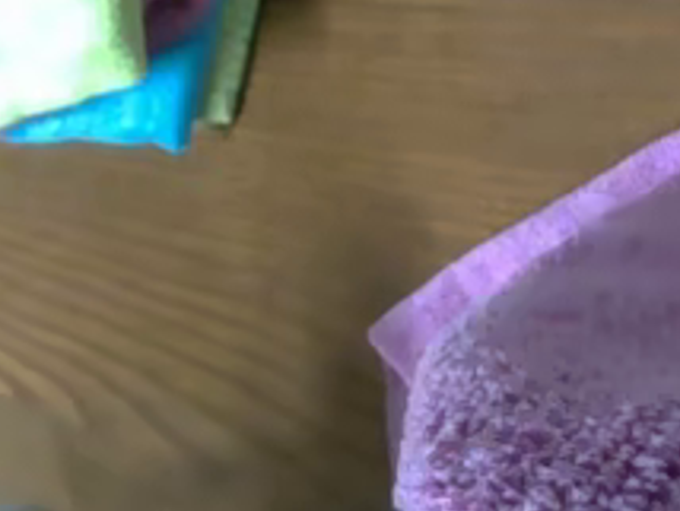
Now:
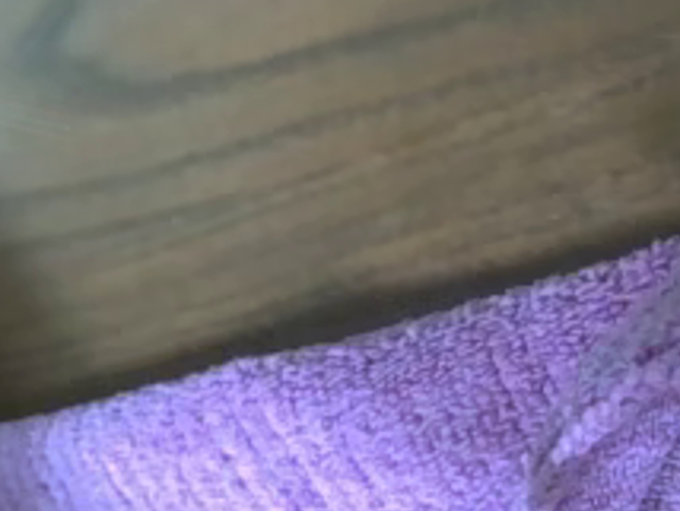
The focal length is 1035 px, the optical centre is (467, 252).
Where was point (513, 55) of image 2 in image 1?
out of view
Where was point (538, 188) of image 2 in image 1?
out of view
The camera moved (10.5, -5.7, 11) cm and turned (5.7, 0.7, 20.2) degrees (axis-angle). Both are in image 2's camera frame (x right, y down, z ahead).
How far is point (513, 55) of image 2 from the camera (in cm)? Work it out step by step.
Same point in image 1: out of view, so can't triangulate
Depth by eye ~ 17.4 cm
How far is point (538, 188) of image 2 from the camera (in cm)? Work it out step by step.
Same point in image 1: out of view, so can't triangulate
Depth by eye ~ 16.9 cm
